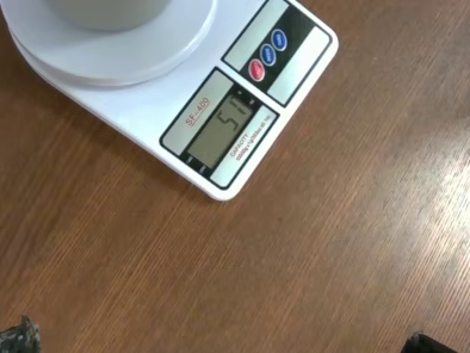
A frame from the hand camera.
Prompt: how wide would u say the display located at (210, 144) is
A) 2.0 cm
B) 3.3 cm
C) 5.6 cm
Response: A) 2.0 cm

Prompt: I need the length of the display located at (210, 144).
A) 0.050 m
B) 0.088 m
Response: A) 0.050 m

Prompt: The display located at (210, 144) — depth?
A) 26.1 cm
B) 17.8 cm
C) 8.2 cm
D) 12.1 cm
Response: A) 26.1 cm

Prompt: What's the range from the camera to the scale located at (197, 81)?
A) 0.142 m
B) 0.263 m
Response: B) 0.263 m

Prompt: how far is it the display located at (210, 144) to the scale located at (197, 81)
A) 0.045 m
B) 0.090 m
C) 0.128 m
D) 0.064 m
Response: A) 0.045 m

